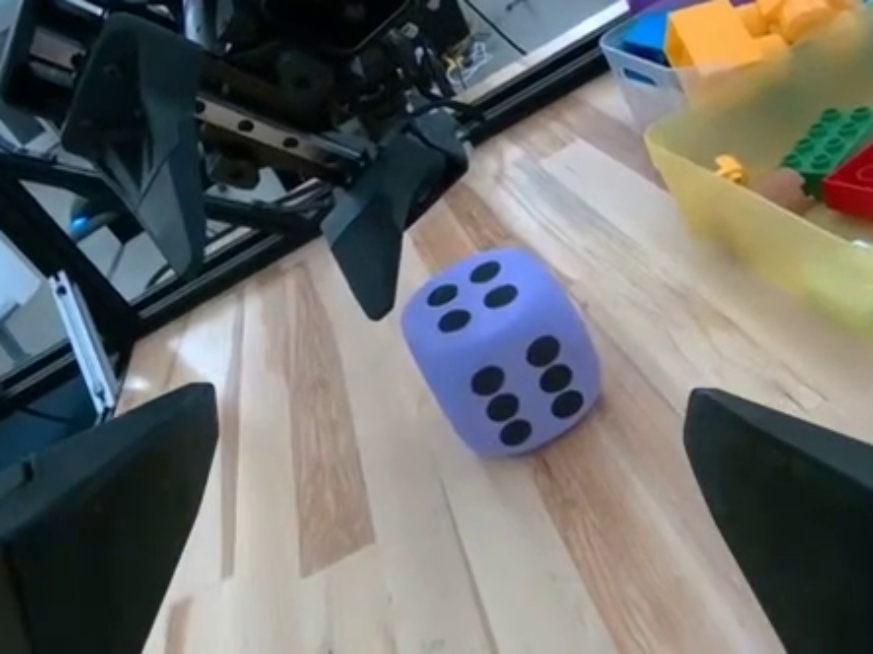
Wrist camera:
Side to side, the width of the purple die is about 3.0 inches.
